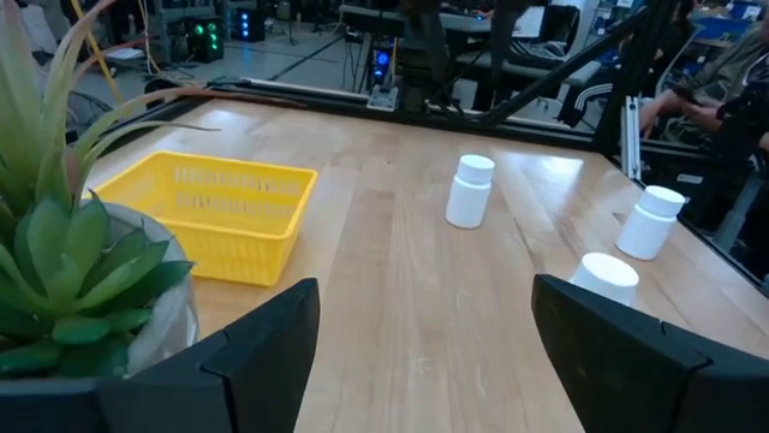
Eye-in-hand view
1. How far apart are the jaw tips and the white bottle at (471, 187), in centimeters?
29.8 cm
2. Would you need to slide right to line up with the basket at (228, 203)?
no
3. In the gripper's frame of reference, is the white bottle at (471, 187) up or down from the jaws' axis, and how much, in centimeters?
down: 4.7 cm
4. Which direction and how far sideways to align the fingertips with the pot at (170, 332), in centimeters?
left: 7.2 cm
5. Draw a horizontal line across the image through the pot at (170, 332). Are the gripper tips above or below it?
above
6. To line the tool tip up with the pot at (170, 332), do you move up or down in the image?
down
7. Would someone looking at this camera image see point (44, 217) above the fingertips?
yes
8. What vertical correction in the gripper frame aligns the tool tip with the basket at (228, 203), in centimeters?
down: 5.5 cm
